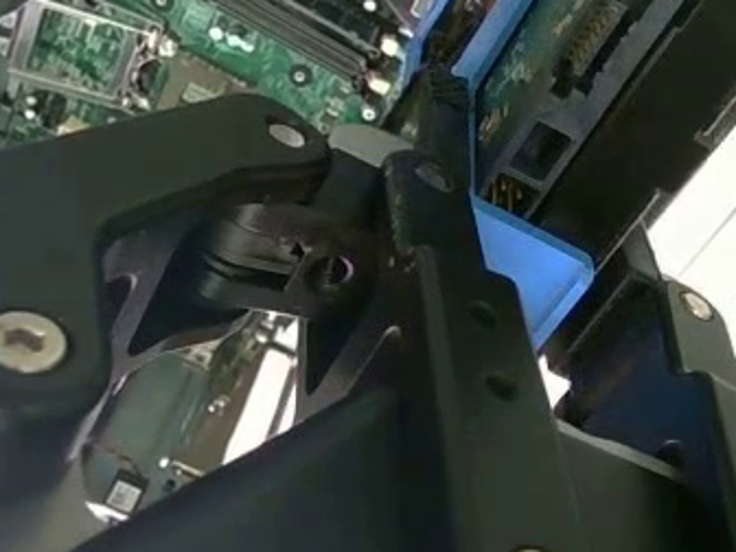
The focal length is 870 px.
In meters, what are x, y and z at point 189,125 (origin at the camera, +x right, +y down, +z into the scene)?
(-0.021, -0.018, 0.103)

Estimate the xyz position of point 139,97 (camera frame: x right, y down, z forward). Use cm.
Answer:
(-11.6, -9.1, 45.0)

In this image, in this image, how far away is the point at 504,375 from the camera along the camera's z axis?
82mm

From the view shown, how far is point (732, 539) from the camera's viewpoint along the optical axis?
0.08m

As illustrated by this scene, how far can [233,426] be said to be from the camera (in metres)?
0.48

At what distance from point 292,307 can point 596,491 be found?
0.155ft

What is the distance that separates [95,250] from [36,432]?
0.064 ft

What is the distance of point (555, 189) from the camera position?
129 mm

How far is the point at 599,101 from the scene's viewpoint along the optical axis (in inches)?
4.78

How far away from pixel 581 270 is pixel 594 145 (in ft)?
0.06

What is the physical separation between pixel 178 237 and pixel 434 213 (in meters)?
0.03

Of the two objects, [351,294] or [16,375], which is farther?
[351,294]

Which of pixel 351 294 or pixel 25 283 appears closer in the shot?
pixel 25 283

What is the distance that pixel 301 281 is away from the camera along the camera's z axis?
0.11m

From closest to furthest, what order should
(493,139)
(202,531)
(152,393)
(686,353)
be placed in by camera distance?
(202,531) → (686,353) → (493,139) → (152,393)

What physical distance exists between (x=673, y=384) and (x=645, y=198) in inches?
1.27

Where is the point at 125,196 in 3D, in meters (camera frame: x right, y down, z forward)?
(-0.024, -0.008, 0.088)

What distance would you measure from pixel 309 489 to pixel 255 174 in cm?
4.2

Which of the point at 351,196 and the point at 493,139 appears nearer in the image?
the point at 351,196

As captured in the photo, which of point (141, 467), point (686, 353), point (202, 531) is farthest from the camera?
point (141, 467)

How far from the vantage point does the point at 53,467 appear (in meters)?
0.07

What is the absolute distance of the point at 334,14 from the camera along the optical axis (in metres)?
0.40

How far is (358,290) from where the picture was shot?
111 mm
